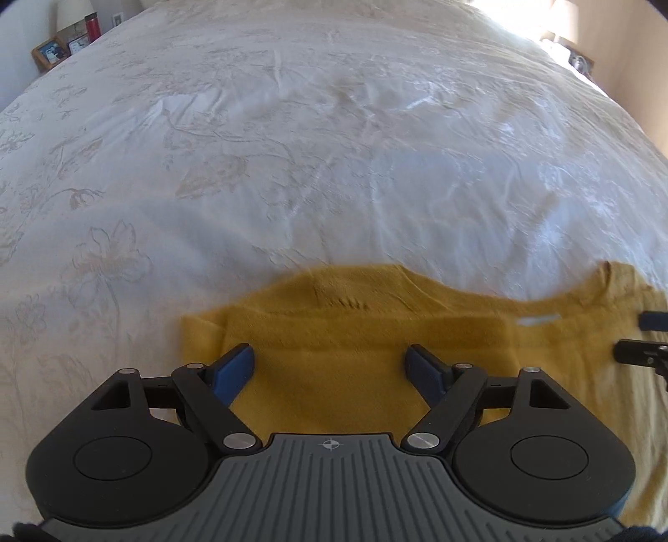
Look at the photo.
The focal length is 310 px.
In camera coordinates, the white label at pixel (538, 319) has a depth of 0.173 meters.
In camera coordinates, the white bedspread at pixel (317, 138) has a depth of 0.246 meters.
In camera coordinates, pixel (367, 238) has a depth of 0.190 meters.
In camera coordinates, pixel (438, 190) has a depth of 0.221 meters.
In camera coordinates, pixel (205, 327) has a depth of 0.147 meters.
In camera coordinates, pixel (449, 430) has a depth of 0.063 meters.
